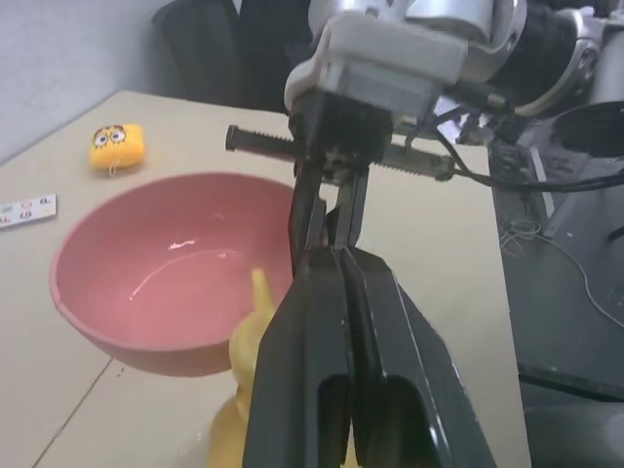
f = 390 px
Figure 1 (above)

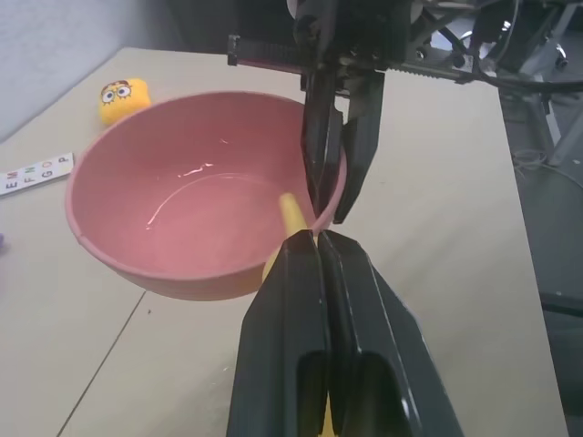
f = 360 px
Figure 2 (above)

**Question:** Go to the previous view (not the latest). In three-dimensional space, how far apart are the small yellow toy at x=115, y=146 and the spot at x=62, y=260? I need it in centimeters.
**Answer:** 41.4

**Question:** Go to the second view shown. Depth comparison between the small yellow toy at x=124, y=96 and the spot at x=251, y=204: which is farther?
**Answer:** small yellow toy at x=124, y=96

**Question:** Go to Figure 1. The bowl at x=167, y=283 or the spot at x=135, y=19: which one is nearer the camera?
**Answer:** bowl at x=167, y=283

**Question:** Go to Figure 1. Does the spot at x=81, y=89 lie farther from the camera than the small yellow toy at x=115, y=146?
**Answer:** yep

